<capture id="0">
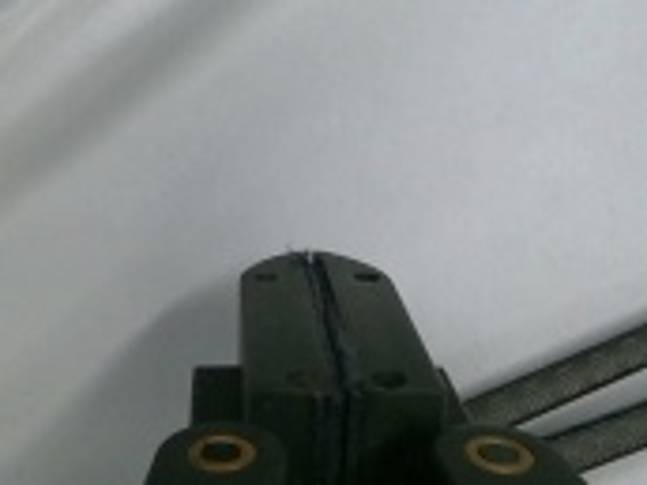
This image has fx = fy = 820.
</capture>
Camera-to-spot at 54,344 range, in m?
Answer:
Depth: 0.114 m.
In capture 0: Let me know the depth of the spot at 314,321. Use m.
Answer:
Roughly 0.087 m.
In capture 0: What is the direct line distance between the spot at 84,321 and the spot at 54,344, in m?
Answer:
About 0.005 m apart.
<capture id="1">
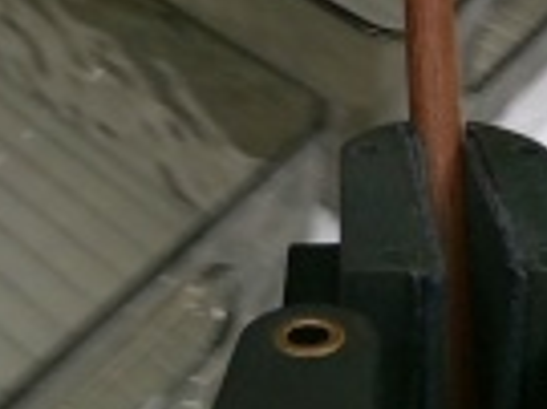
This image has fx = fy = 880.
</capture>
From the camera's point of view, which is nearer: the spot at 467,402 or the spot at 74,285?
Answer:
That would be the spot at 467,402.
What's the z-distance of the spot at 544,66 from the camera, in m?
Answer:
The spot at 544,66 sits about 0.287 m away.
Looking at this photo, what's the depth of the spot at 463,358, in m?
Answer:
Depth: 0.090 m.
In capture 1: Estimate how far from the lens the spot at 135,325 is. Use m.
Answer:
Maybe 0.160 m.
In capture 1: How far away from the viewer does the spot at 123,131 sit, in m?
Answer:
0.254 m or so.
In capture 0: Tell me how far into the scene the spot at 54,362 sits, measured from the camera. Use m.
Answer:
Approximately 0.113 m.
